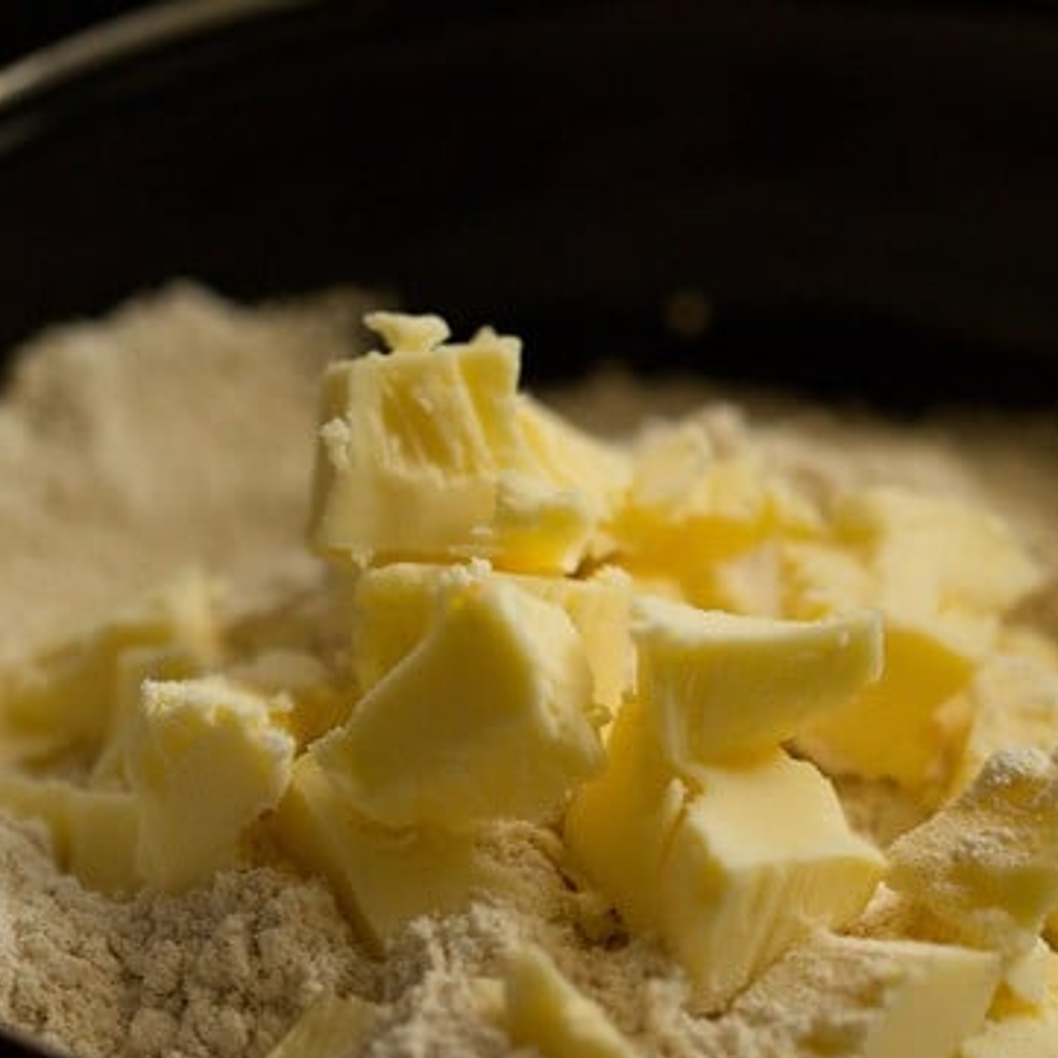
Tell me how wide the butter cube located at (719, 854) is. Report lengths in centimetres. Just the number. 2.7
